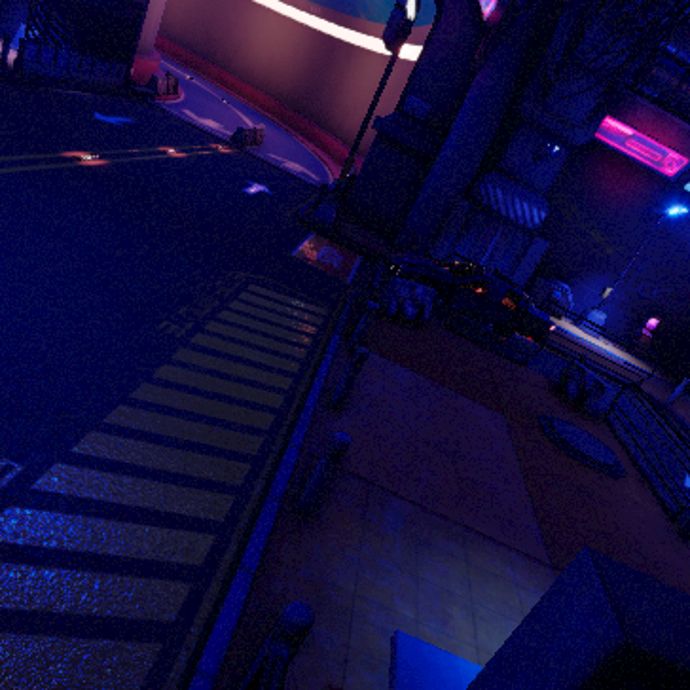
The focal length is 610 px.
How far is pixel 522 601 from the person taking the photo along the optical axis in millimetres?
6998

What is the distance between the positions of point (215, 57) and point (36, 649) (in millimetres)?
66147

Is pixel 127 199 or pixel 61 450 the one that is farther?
pixel 127 199

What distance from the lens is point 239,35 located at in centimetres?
6064

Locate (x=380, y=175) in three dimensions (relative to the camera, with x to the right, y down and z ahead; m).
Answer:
(1.48, -6.93, 26.58)

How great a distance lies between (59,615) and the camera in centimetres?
450

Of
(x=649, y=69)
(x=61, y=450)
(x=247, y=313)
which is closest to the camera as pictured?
(x=61, y=450)

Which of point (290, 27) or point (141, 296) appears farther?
point (290, 27)

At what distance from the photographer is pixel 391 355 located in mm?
12957

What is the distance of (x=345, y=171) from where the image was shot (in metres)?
21.7

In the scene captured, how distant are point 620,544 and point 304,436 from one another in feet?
18.5

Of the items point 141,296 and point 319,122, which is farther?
point 319,122

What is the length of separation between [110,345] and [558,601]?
725 cm

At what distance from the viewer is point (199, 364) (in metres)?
9.22

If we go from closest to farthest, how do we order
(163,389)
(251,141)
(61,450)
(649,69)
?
(61,450), (163,389), (649,69), (251,141)

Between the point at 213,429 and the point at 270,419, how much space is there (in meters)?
1.07

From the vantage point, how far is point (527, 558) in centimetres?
796

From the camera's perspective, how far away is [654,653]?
2.33m

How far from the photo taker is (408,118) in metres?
26.1

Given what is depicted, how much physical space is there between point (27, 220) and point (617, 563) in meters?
11.4

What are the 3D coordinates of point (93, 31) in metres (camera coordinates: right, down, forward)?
(-9.81, -12.03, 25.36)

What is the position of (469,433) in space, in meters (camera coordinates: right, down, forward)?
(2.28, 1.67, 11.02)

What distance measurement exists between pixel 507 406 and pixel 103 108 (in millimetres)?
19428
